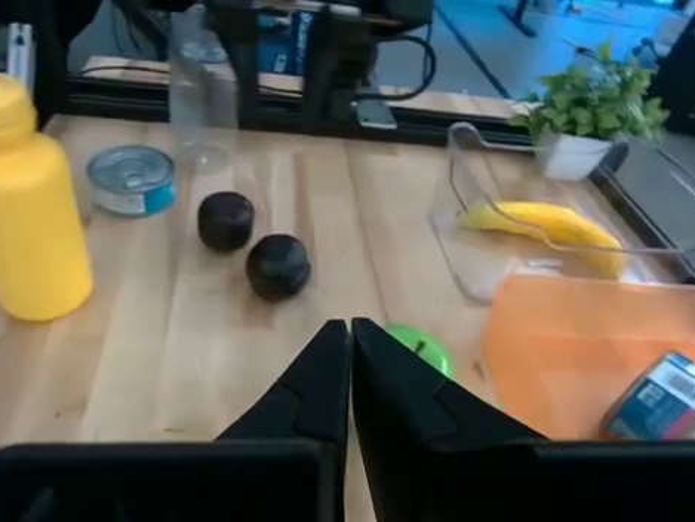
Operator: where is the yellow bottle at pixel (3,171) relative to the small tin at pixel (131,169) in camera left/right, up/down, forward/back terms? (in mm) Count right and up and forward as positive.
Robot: (-6, -38, -194)
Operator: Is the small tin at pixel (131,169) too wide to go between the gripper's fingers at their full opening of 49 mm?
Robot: Yes
